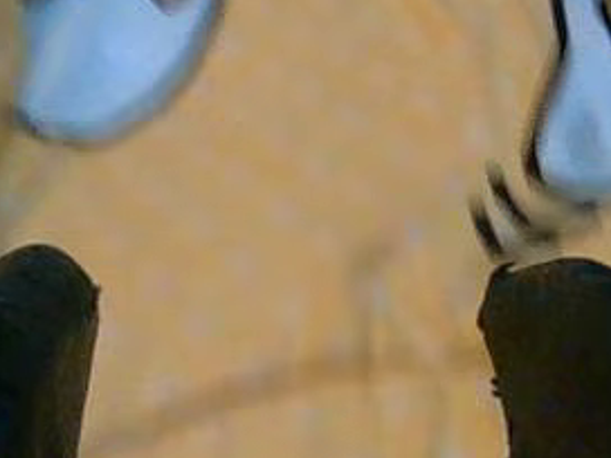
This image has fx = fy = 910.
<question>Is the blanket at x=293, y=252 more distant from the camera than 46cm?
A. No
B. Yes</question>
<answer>A</answer>
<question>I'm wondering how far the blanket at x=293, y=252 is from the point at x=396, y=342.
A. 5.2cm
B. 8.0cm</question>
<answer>A</answer>
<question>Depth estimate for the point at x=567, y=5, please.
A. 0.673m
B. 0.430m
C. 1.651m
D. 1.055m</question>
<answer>B</answer>
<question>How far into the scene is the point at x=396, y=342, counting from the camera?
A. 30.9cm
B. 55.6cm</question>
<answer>A</answer>
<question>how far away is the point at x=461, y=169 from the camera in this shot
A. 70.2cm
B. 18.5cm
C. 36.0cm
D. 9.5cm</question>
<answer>C</answer>
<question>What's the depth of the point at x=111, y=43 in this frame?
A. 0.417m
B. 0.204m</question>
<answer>A</answer>
